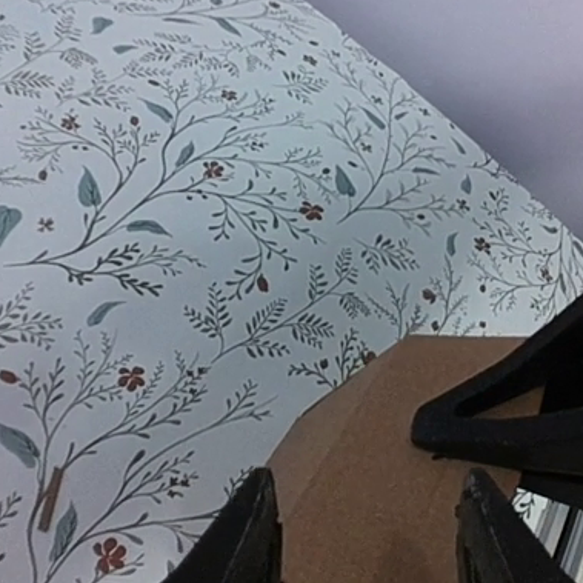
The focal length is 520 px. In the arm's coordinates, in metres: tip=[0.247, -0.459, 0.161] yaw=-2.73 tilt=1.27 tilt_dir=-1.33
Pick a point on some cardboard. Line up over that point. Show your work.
Cardboard: at (366, 502)
Where the gripper would land: (194, 564)
Offset right in the image ≈ 0.025 m
Offset up in the image ≈ 0.012 m
Image right, in the arm's axes = (cos(yaw), sin(yaw)) = (cos(-2.73), sin(-2.73)) = (-0.916, -0.400)
Image up, in the arm's axes = (-sin(yaw), cos(yaw)) = (0.400, -0.916)
Move = offset right × image right + offset up × image up = 0.025 × (-0.916, -0.400) + 0.012 × (0.400, -0.916) = (-0.018, -0.021) m
New position = tip + move = (0.247, -0.459) + (-0.018, -0.021) = (0.229, -0.480) m
Distance to move = √((-0.018)² + (-0.021)²) = 0.028 m
Lined up before the move (within 0.02 m)? 0.028 ≥ 0.02, so no
